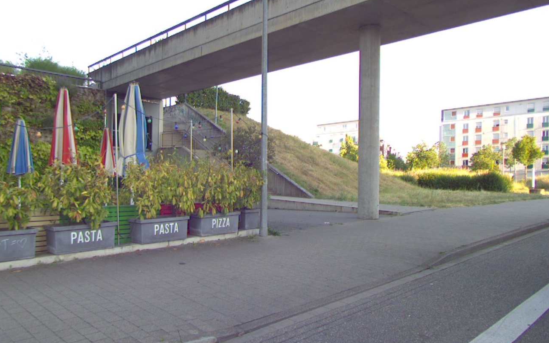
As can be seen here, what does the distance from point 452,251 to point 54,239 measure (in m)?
6.62

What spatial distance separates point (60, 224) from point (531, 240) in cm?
959

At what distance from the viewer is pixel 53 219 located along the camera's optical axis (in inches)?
255

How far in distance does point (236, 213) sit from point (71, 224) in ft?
10.8

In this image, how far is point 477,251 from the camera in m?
8.44

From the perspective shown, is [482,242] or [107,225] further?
[482,242]

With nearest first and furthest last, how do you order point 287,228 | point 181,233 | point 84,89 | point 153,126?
point 181,233 → point 287,228 → point 84,89 → point 153,126

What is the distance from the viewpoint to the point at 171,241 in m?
7.56

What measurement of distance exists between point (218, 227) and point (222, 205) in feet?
1.45

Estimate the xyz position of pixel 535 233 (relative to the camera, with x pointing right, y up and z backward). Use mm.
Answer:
(6229, -1435, -11071)

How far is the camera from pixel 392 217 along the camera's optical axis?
41.5ft

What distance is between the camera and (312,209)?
15.9 meters

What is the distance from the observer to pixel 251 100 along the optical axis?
32.3 metres

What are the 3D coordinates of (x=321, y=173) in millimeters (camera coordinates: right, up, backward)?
(2622, -126, -24873)

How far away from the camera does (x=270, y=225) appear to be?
10.5 meters

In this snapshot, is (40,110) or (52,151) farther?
(40,110)

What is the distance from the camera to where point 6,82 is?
17.2 meters

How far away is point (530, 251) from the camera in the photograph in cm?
862

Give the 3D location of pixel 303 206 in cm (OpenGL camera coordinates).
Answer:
(106, -131, -1658)

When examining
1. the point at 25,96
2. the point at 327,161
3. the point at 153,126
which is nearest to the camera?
the point at 25,96

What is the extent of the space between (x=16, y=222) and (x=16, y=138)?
34.7 ft

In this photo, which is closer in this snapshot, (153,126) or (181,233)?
(181,233)

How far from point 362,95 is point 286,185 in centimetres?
901
